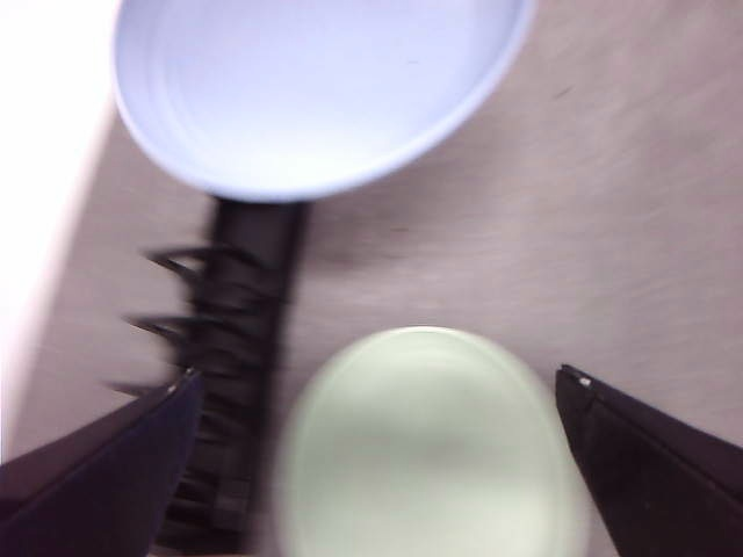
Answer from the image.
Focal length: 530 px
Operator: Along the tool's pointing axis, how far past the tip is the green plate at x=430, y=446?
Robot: Something like 17.8 centimetres.
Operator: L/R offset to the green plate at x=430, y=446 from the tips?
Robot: 3.3 centimetres to the right to line up with the green plate at x=430, y=446.
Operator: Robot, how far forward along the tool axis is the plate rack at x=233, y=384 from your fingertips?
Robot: About 26.9 centimetres, forward only.
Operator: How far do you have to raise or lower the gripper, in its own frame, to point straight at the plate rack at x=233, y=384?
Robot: The TCP, moving up or down in the end effector's frame to center on the plate rack at x=233, y=384, needs to go 16.6 centimetres down.
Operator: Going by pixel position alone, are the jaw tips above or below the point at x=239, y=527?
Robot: The jaw tips appear above the point at x=239, y=527 in the frame.
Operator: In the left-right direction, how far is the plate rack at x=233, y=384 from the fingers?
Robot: Close to 12.3 centimetres to the left.
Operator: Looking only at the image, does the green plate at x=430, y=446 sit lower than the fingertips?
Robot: Yes.
